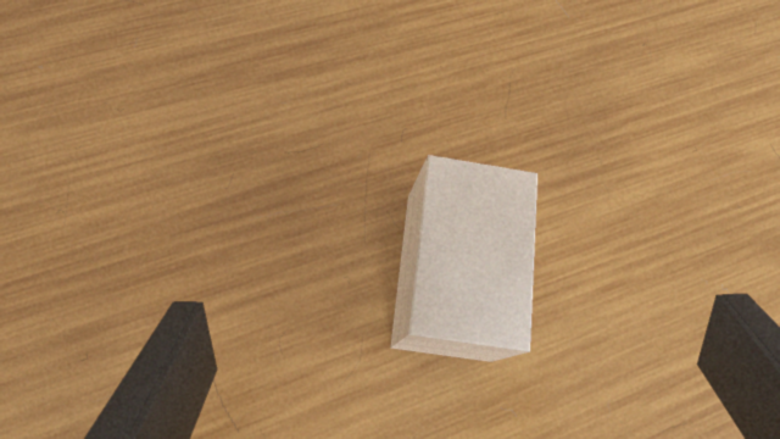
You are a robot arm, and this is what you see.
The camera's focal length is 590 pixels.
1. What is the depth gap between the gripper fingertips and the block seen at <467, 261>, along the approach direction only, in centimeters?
Around 3.0 centimeters.
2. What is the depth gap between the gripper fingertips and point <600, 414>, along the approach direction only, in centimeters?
Around 3.2 centimeters.
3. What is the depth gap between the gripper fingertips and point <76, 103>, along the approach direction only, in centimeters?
Around 8.1 centimeters.
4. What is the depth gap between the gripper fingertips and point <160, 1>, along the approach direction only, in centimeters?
Around 11.2 centimeters.
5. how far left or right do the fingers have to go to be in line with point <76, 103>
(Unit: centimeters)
Left 11.5 centimeters.
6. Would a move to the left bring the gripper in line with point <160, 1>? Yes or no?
Yes.
